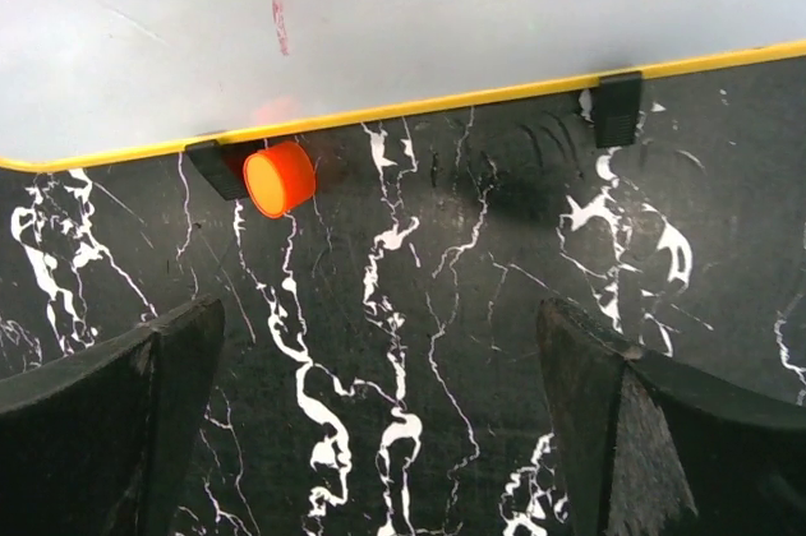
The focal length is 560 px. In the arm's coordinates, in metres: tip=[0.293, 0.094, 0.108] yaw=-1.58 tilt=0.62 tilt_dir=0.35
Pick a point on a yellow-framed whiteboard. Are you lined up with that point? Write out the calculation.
Yellow-framed whiteboard: pixel (374, 19)
Spot straight below the gripper: (438, 221)
Gap right in the picture ≈ -0.007 m
Gap up in the picture ≈ 0.075 m
Picture right, in the arm's axes = (cos(yaw), sin(yaw)) = (cos(-1.58), sin(-1.58)) = (-0.009, -1.000)
Picture up, in the arm's axes = (-sin(yaw), cos(yaw)) = (1.000, -0.009)
Move = gap right × picture right + gap up × picture up = -0.007 × (-0.009, -1.000) + 0.075 × (1.000, -0.009) = (0.075, 0.006) m
New position = tip + move = (0.293, 0.094) + (0.075, 0.006) = (0.368, 0.100) m
Length of the move = √(0.075² + 0.006²) = 0.075 m
Lined up (within 0.02 m)? 0.075 ≥ 0.02, so no
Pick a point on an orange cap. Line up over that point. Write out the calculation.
Orange cap: pixel (279, 178)
Spot straight below the gripper: (438, 221)
Gap right in the picture ≈ -0.057 m
Gap up in the picture ≈ 0.021 m
Picture right, in the arm's axes = (cos(yaw), sin(yaw)) = (cos(-1.58), sin(-1.58)) = (-0.009, -1.000)
Picture up, in the arm's axes = (-sin(yaw), cos(yaw)) = (1.000, -0.009)
Move = gap right × picture right + gap up × picture up = -0.057 × (-0.009, -1.000) + 0.021 × (1.000, -0.009) = (0.022, 0.057) m
New position = tip + move = (0.293, 0.094) + (0.022, 0.057) = (0.315, 0.151) m
Length of the move = √(0.022² + 0.057²) = 0.061 m
Lined up before the move (within 0.02 m)? 0.061 ≥ 0.02, so no
